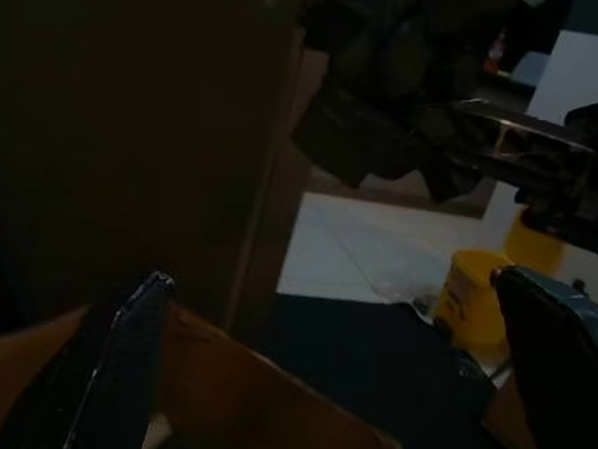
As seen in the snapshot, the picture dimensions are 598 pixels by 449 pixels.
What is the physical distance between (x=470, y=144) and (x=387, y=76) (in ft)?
0.119

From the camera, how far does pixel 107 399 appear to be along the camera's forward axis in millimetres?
75

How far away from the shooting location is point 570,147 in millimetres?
174

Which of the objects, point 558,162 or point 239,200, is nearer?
point 558,162

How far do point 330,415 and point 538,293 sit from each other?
1.382 feet

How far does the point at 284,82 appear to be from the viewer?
0.584 meters

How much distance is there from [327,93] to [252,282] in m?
0.497

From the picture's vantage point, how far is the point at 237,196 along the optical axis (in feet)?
2.038

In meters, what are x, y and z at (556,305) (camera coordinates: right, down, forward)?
(0.041, 0.013, 0.087)

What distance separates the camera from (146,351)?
3.53 inches

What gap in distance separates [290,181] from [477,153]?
0.457 metres

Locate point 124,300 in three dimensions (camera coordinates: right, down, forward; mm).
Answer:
(-28, 12, 86)

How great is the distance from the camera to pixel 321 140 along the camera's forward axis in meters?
0.204

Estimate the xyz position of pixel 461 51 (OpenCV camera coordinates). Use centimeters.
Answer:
(5.5, -5.9, 18.7)

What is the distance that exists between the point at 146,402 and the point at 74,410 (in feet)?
0.079

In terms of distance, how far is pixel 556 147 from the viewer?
17.5 centimetres

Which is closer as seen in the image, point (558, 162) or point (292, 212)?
point (558, 162)

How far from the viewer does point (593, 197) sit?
0.176 metres

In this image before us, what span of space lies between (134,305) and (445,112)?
129 mm

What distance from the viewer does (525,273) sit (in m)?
0.101
